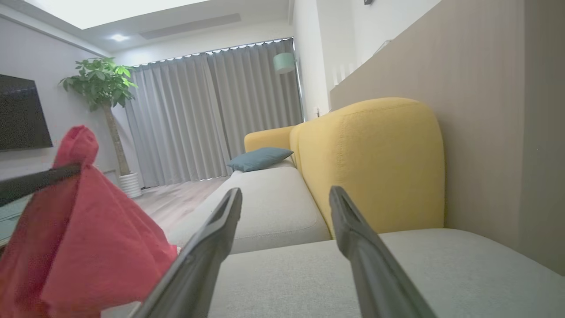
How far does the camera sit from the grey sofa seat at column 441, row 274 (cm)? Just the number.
33.1
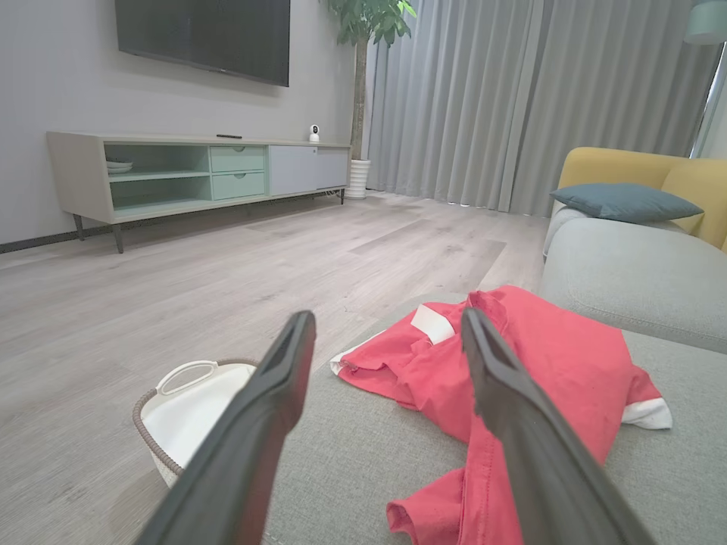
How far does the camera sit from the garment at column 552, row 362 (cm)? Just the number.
28.5
